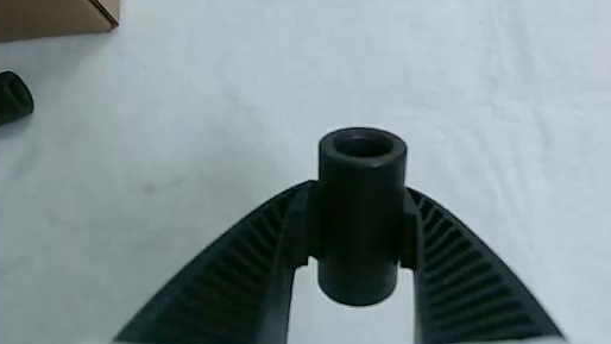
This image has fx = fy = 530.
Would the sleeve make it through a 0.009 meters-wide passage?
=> No
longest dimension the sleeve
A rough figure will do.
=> ~0.04 meters
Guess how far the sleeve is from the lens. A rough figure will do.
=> ~0.12 meters
